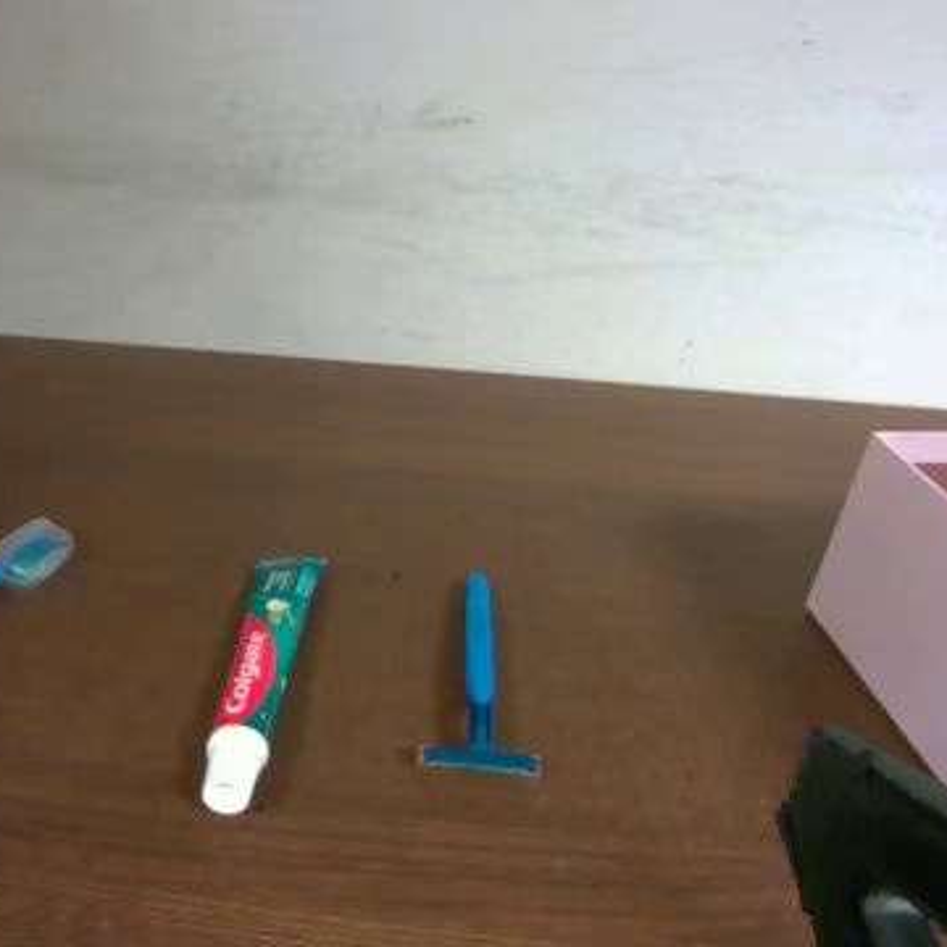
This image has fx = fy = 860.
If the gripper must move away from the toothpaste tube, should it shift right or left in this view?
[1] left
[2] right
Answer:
2
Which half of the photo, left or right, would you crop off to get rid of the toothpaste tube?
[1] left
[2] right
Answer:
1
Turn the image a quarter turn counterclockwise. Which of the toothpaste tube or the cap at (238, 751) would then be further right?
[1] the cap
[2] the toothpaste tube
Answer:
1
